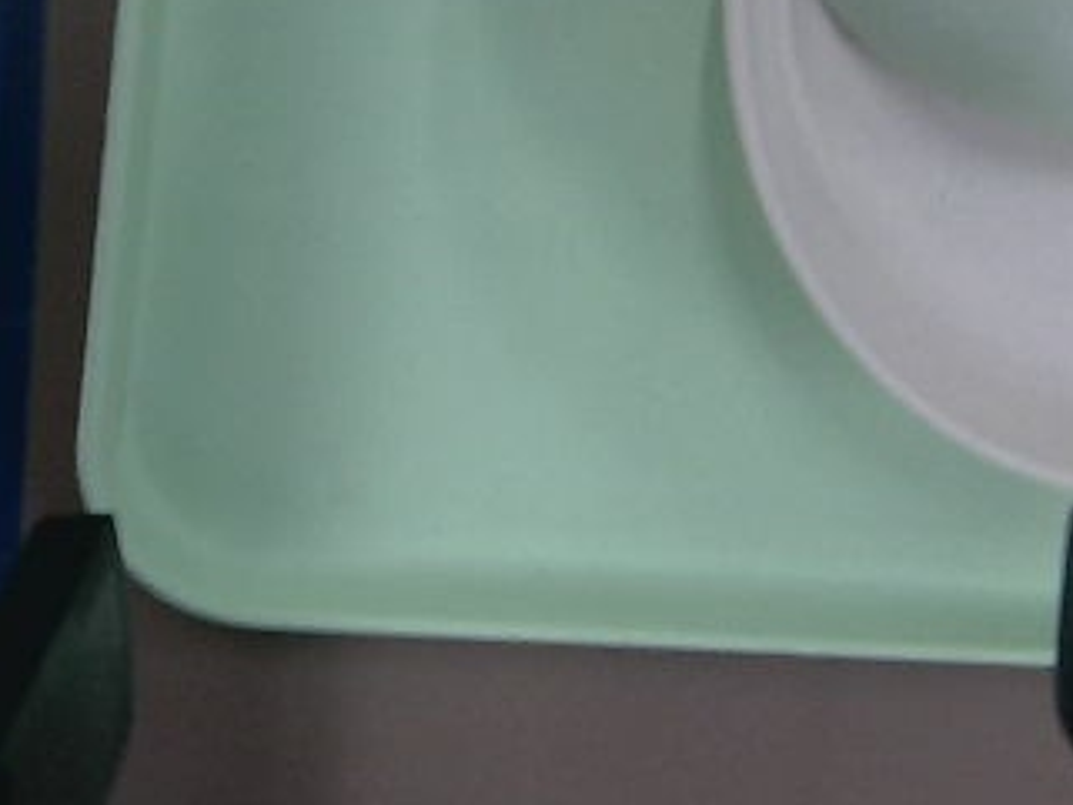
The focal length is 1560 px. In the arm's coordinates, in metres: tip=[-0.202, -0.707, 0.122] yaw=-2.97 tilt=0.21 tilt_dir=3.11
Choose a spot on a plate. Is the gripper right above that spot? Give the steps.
Plate: pixel (1007, 275)
Spot straight below the gripper: (418, 251)
Offset right in the image ≈ 0.110 m
Offset up in the image ≈ -0.012 m
Image right, in the arm's axes = (cos(yaw), sin(yaw)) = (cos(-2.97), sin(-2.97)) = (-0.985, -0.171)
Image up, in the arm's axes = (-sin(yaw), cos(yaw)) = (0.171, -0.985)
Move = offset right × image right + offset up × image up = 0.110 × (-0.985, -0.171) + (-0.012) × (0.171, -0.985) = (-0.110, -0.007) m
New position = tip + move = (-0.202, -0.707) + (-0.110, -0.007) = (-0.312, -0.714) m
Distance to move = √((-0.110)² + (-0.007)²) = 0.110 m
Lined up (within 0.02 m)? 0.110 ≥ 0.02, so no
